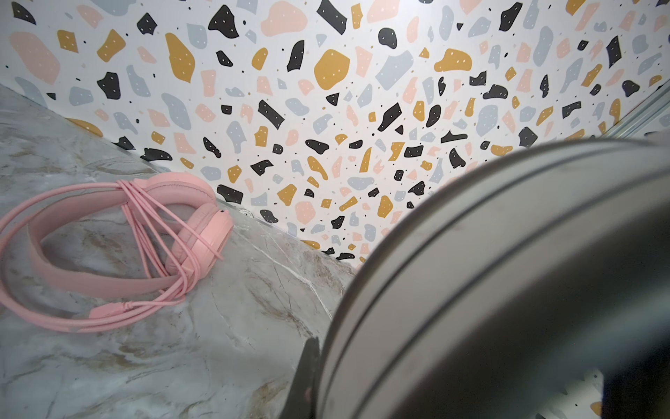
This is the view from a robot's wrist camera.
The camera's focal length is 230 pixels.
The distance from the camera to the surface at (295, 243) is 0.578 meters.
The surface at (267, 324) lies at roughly 0.378 meters from the camera.
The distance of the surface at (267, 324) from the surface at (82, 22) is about 0.510 meters.
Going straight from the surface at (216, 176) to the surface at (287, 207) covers 0.169 meters.
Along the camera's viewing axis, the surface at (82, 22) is 0.351 meters out.
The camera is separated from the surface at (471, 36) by 0.433 meters.
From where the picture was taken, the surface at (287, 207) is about 0.579 meters away.
